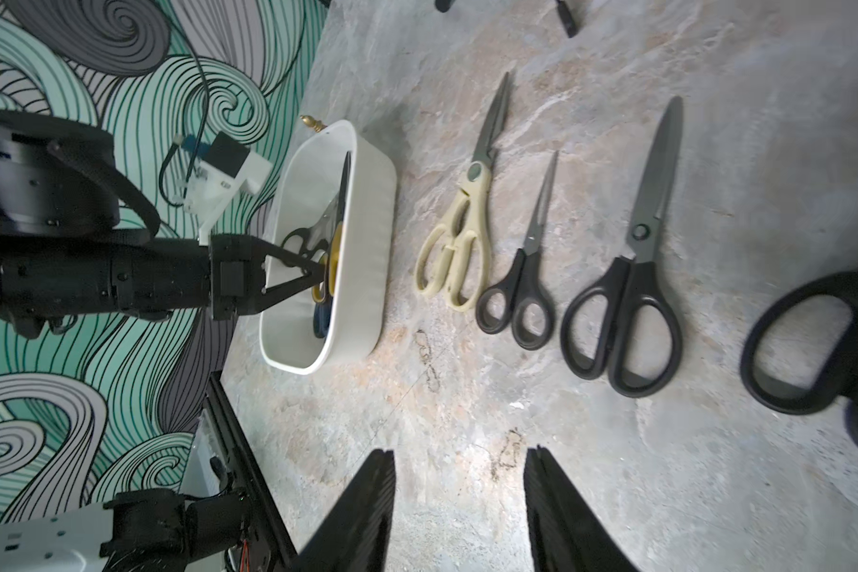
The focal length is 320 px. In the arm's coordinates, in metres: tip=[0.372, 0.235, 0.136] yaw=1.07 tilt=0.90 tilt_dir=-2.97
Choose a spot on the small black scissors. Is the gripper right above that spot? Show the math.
Small black scissors: pixel (519, 289)
Where the gripper would land: (591, 407)
Gap right in the picture: about -0.044 m
Gap up in the picture: about 0.074 m
Picture right, in the arm's axes = (cos(yaw), sin(yaw)) = (cos(1.07), sin(1.07)) = (0.480, 0.877)
Picture up, in the arm's axes = (-sin(yaw), cos(yaw)) = (-0.877, 0.480)
Move = gap right * picture right + gap up * picture up = -0.044 * (0.480, 0.877) + 0.074 * (-0.877, 0.480) = (-0.086, -0.003) m
Goal = tip + move = (0.372, 0.235) + (-0.086, -0.003) = (0.286, 0.232) m
Length of the move = sqrt((-0.086)^2 + (-0.003)^2) = 0.086 m
Lined up (within 0.02 m)? 0.086 >= 0.02, so no
